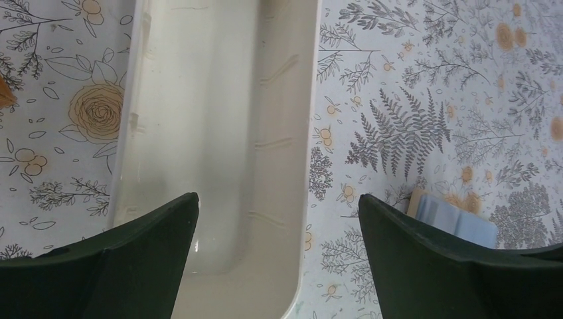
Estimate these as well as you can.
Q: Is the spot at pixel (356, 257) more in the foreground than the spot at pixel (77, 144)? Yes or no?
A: no
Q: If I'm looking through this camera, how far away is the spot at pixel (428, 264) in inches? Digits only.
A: 3.1
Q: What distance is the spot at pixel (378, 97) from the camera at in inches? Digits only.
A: 11.6
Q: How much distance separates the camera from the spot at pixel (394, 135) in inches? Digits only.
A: 12.0
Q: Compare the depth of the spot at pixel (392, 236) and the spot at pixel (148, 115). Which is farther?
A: spot at pixel (148, 115)
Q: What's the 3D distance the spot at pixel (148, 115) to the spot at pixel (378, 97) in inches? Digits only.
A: 8.6
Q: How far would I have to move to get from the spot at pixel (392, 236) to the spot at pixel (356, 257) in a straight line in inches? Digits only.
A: 7.4
